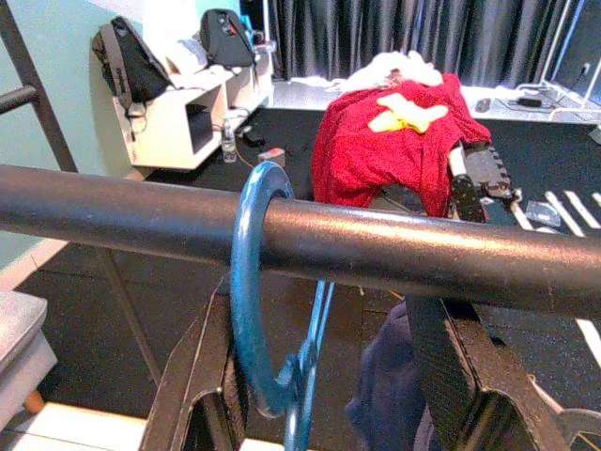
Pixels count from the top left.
Input: Which has the larger depth value, point [508, 366] or point [472, 199]?
Output: point [472, 199]
Input: Okay, point [47, 225] versus point [126, 416]: which one's closer to the camera?
Output: point [47, 225]
Input: Checking: how far is point [130, 34] from my camera right now? Say it as you would aloud.
Output: one hundred forty-three centimetres
Input: Depth to point [532, 232], please. Say it as you would aloud.
Output: nine centimetres
Input: I'd like the distance from the camera to point [288, 385]. Say it as you would aloud.
Output: eight centimetres
